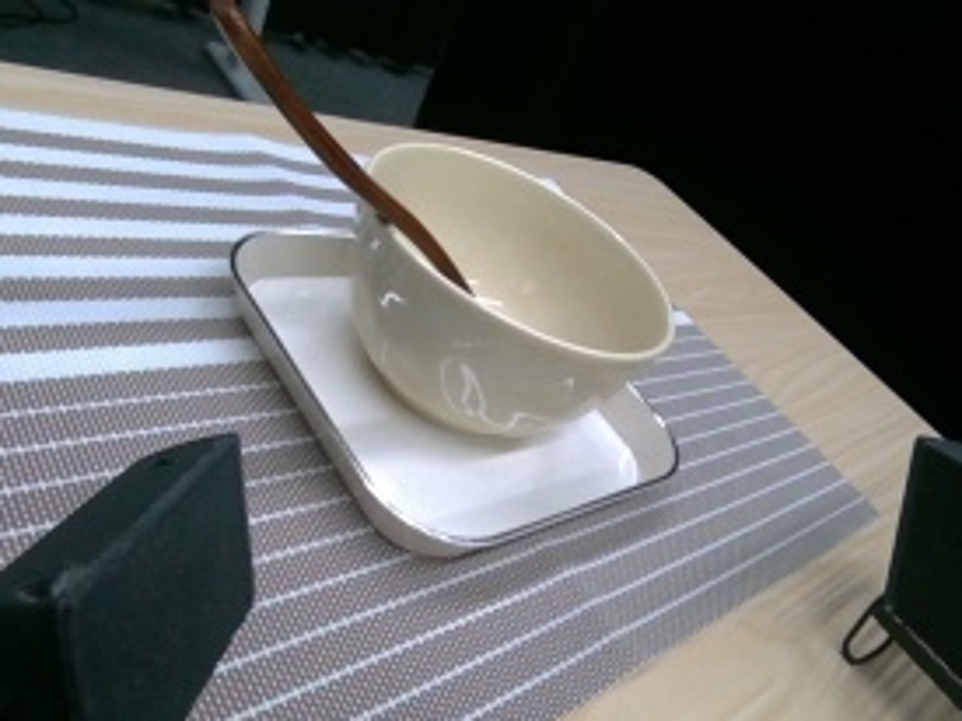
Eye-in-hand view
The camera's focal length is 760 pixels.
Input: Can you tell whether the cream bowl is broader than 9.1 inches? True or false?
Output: false
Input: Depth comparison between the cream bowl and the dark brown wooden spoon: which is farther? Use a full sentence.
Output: Comparing how far the cream bowl and the dark brown wooden spoon are from the camera, the farther is the cream bowl.
